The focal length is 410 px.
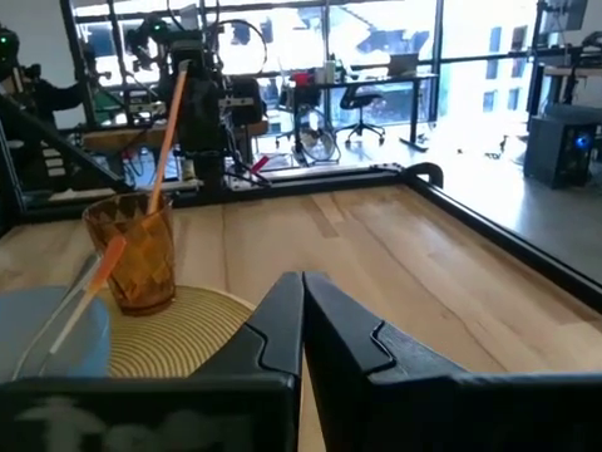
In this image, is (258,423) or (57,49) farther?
(57,49)

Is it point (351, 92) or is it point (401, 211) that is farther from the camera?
point (351, 92)

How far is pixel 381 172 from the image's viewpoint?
0.812m

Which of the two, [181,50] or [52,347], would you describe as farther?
[181,50]

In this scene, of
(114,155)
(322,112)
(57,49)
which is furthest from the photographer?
(322,112)

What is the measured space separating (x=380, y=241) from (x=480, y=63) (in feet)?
15.220

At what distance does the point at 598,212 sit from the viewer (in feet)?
8.896

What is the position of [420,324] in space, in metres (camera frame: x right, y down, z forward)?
(0.112, 0.093, 0.395)

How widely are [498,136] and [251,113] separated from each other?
4.211 metres

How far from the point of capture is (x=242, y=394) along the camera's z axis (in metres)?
0.034

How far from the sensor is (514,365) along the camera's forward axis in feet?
1.112

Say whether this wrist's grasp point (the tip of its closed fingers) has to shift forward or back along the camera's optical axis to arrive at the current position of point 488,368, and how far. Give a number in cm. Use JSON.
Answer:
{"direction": "forward", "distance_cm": 22.8}

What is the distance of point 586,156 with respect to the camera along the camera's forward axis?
3100mm

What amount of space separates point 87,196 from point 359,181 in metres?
0.544

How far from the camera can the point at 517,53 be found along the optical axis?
4369mm

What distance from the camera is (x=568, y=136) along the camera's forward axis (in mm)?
3026

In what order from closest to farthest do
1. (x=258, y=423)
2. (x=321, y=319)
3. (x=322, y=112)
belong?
(x=258, y=423) < (x=321, y=319) < (x=322, y=112)

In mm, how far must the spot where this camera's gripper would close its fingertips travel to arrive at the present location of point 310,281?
12

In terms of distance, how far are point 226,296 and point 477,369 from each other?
0.252 metres

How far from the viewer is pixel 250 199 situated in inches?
29.73

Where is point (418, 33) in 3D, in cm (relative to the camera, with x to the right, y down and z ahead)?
(123.2, -203.4, 438.0)

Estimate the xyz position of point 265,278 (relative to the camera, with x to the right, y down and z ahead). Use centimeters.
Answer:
(-4.3, 6.2, 48.8)

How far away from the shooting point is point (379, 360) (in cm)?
6.4

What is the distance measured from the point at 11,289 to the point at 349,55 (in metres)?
4.354

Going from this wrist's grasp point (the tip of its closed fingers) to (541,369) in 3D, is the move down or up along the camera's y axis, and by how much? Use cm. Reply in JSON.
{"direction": "down", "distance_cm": 9.5}

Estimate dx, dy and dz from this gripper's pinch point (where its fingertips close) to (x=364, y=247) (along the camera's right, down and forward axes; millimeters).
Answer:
(81, 11, 440)

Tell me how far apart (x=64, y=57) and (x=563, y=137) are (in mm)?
4031
